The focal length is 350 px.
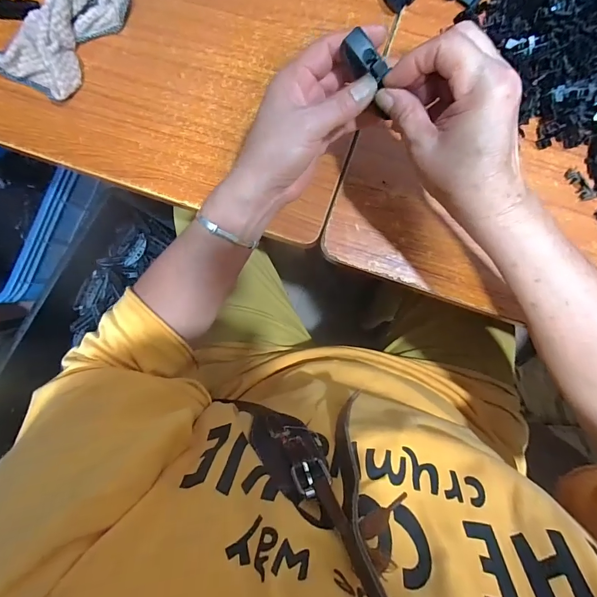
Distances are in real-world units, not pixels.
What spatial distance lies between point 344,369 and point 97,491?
0.266 m

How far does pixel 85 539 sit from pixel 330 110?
28.6cm

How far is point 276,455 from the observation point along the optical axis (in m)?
0.246

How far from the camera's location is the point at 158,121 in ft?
1.242

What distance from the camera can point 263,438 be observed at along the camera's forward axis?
0.852ft

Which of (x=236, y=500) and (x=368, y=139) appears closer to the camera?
(x=236, y=500)

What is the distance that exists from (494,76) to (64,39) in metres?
0.449

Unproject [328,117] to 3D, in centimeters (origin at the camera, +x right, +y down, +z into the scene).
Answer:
(2.1, -13.3, 24.7)

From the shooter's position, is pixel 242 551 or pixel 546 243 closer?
pixel 242 551

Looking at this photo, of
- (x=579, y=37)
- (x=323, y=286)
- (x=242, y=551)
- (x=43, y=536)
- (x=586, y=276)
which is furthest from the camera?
(x=323, y=286)

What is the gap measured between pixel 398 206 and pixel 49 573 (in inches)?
14.39

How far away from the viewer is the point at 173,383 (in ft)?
0.980

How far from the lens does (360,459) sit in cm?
25.5

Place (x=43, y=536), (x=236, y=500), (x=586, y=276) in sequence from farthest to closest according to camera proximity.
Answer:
1. (x=586, y=276)
2. (x=236, y=500)
3. (x=43, y=536)

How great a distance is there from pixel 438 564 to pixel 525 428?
29.2cm

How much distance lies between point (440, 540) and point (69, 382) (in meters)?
0.273

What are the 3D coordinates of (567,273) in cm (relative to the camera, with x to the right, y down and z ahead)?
(17.4, -1.8, 23.6)

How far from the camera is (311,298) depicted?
98.1 cm

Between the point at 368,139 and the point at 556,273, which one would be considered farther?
the point at 368,139

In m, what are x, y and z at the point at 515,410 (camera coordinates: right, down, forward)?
(0.252, 0.129, 0.432)

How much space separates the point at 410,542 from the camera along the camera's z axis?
0.731 ft

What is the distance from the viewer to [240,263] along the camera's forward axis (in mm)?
323

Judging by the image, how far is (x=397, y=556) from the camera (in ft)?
0.710
